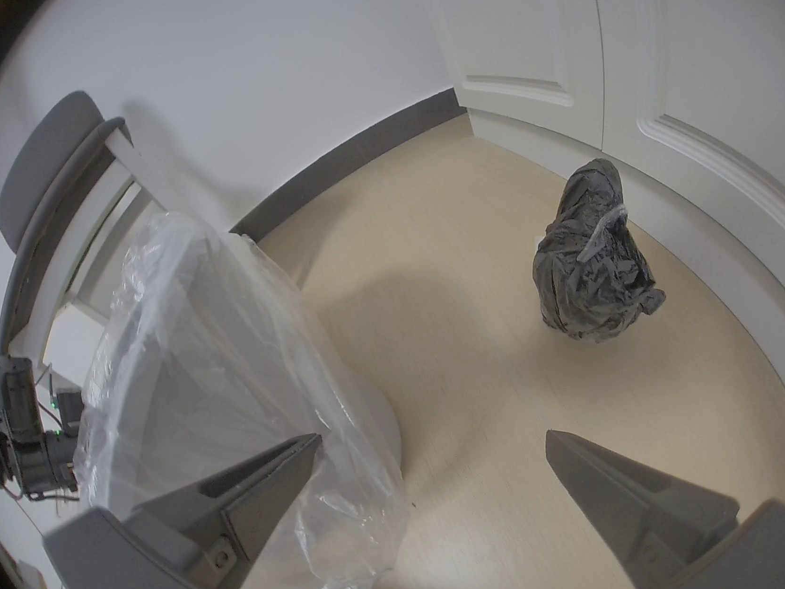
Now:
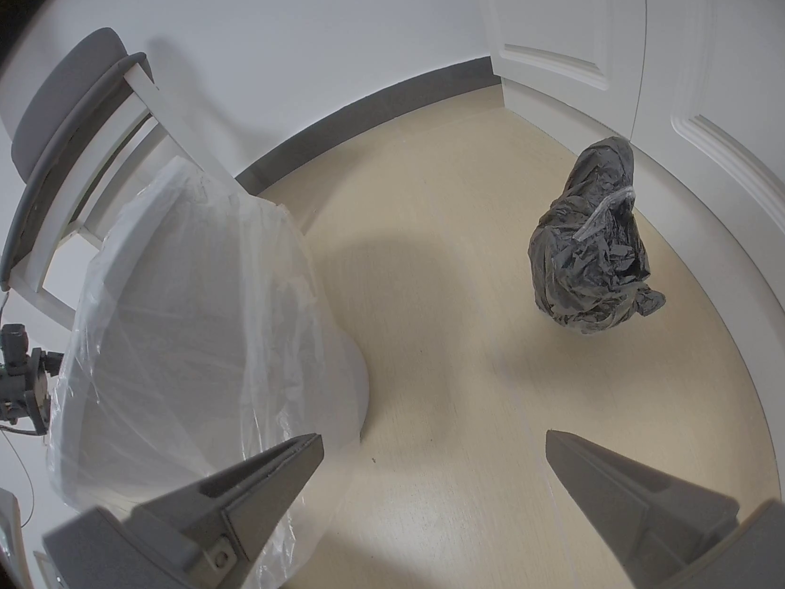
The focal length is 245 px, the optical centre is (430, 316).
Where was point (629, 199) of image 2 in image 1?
[623, 216]
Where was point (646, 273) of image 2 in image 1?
[652, 282]
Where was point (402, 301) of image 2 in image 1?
[413, 341]
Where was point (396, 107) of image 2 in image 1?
[370, 151]
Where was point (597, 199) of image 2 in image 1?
[593, 221]
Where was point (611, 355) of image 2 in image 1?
[624, 356]
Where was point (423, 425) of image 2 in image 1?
[458, 460]
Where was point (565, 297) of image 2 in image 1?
[580, 316]
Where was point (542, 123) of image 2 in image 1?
[513, 146]
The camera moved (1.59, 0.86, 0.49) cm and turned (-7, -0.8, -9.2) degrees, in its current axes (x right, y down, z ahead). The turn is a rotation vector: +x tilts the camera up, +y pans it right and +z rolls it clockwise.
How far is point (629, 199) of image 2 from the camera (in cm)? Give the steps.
Match in image 1: (623, 216)
Lens distortion: too large to triangulate
Depth ≈ 9.5 cm
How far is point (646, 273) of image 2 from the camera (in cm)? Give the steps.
Match in image 1: (652, 282)
Lens distortion: too large to triangulate
Depth ≈ 8.7 cm
